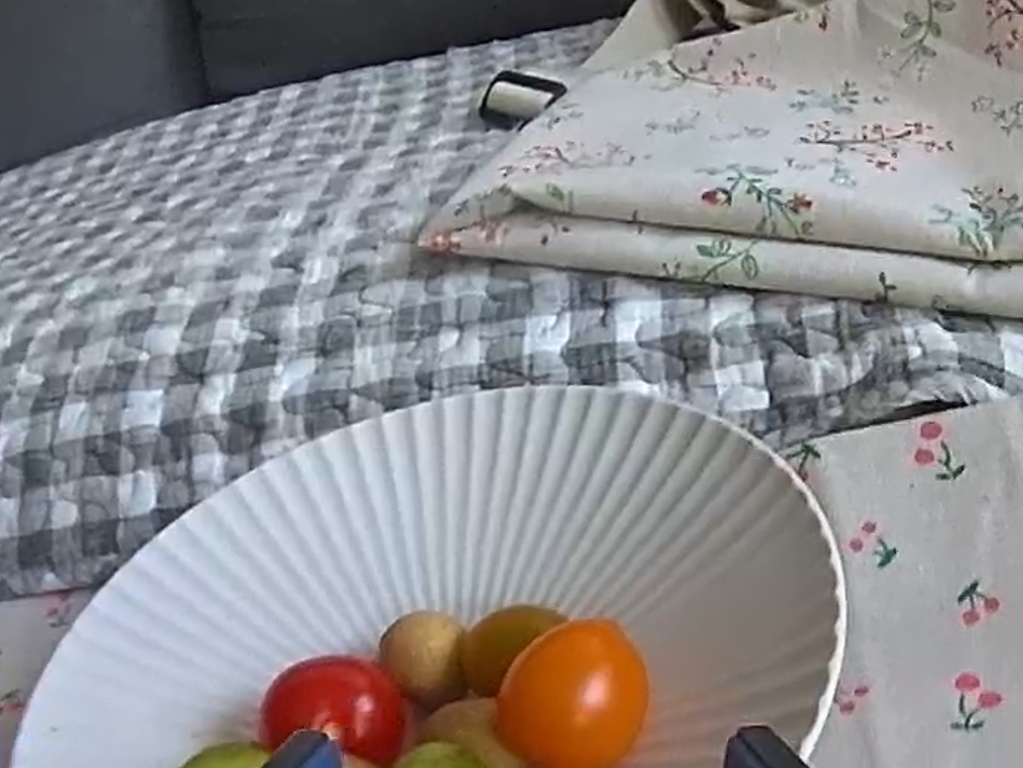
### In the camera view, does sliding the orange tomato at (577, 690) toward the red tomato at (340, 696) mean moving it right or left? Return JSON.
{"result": "left"}

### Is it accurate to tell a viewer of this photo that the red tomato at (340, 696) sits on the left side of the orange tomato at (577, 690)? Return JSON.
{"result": "yes"}

